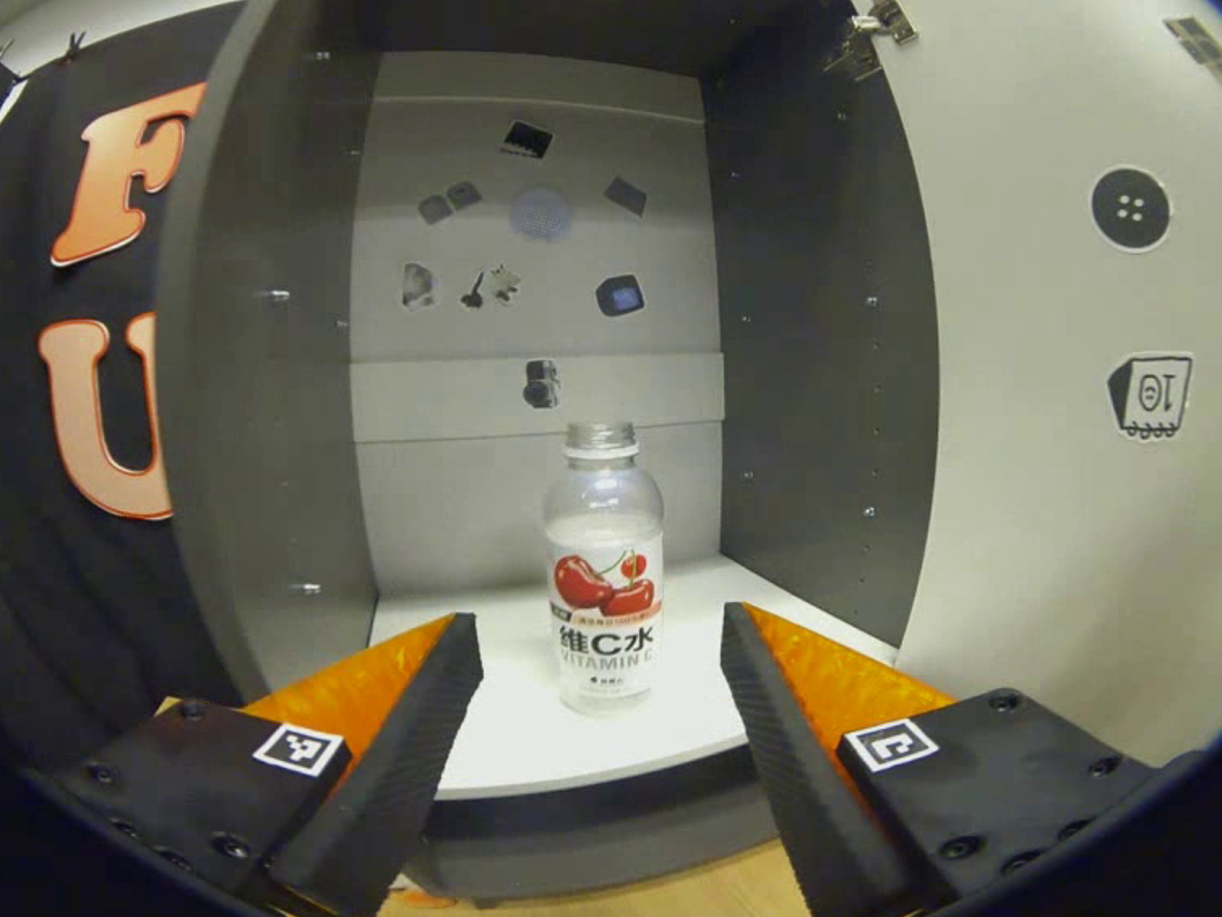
width across the bottle (cm): 5.8
distance the bottle at (602, 567) to the white shelf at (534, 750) (cm): 13.7
